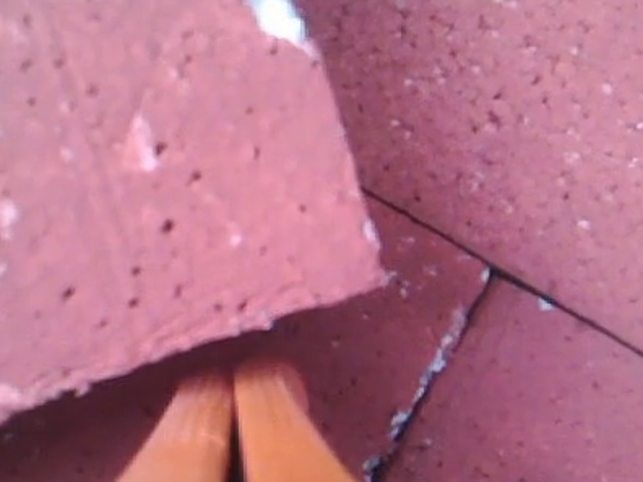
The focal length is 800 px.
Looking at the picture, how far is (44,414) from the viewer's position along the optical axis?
0.146 metres

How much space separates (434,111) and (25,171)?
0.080 meters

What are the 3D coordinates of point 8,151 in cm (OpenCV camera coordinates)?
(-4.2, -1.2, 10.4)

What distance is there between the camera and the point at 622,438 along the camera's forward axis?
164mm

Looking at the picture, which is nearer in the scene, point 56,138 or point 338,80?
point 56,138

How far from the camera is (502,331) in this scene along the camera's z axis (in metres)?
0.159

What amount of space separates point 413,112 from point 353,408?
0.057 meters

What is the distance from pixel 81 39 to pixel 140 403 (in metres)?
0.072

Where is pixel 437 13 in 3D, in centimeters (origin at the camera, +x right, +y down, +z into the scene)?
(2.2, -4.3, 15.3)

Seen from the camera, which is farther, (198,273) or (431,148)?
(431,148)

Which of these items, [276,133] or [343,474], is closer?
[343,474]

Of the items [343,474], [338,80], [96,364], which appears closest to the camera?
[343,474]

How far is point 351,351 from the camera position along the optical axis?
154 millimetres

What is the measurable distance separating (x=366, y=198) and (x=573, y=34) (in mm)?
51

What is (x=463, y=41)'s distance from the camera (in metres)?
0.155

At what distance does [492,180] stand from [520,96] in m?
0.017

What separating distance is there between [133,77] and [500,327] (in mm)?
88

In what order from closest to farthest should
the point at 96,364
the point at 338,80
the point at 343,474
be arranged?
the point at 343,474 < the point at 96,364 < the point at 338,80

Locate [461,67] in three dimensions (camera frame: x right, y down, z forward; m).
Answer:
(0.027, -0.033, 0.155)

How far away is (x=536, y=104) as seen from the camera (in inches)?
6.19

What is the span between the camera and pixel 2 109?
104mm

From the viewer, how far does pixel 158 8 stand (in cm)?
10.8

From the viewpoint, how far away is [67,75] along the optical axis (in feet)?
0.347
